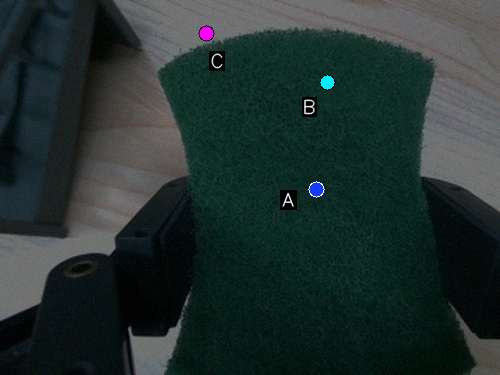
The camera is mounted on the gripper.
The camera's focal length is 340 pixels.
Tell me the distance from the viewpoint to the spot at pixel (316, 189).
approx. 78 mm
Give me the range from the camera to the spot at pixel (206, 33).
approx. 165 mm
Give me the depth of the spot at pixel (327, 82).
approx. 80 mm
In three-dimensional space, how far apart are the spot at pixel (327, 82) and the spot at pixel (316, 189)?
approx. 26 mm
